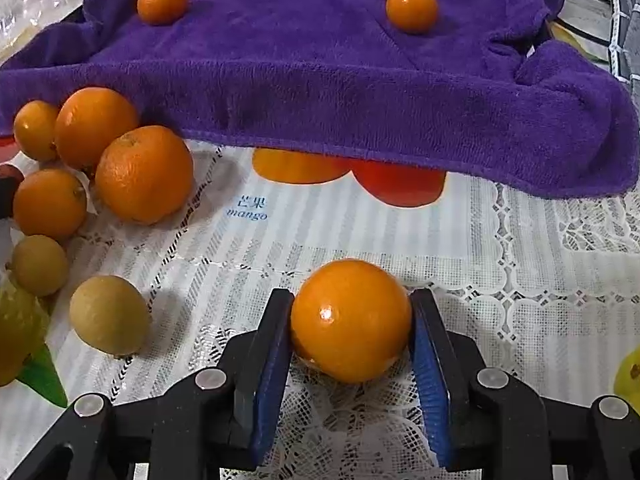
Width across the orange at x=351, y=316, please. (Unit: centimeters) 3 centimeters.
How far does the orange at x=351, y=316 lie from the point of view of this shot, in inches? 4 inches.
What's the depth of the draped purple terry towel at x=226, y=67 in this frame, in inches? 6 inches.
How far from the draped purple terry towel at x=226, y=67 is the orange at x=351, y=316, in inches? 5 inches.
